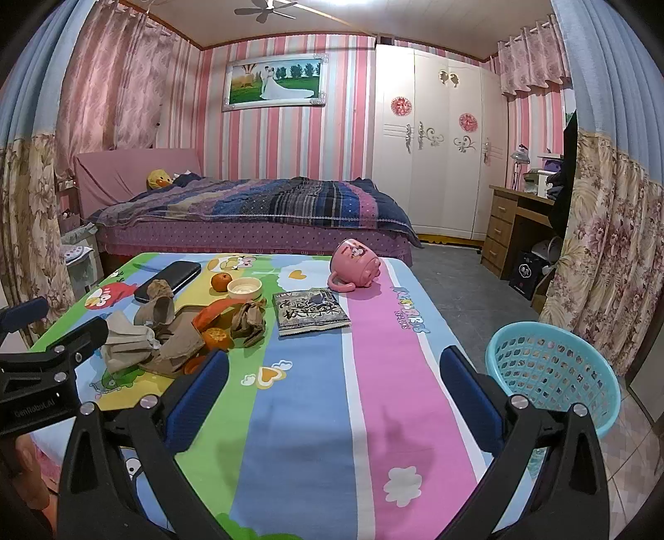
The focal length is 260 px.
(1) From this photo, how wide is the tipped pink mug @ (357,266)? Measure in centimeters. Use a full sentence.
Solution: The span of the tipped pink mug @ (357,266) from edge to edge is 8.6 centimeters.
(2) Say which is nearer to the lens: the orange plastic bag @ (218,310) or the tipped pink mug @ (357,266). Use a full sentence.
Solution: Between the orange plastic bag @ (218,310) and the tipped pink mug @ (357,266), the one that comes first in depth is the orange plastic bag.
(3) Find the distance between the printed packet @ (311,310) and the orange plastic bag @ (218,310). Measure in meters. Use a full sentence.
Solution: The distance from the printed packet @ (311,310) to the orange plastic bag @ (218,310) is 0.132 meters.
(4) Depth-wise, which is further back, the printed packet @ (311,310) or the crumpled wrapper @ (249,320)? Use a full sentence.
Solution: For the printed packet @ (311,310) versus the crumpled wrapper @ (249,320), the deeper object is the printed packet.
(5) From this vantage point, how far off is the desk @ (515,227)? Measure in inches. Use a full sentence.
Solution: The desk @ (515,227) has a depth from the camera of 63.7 inches.
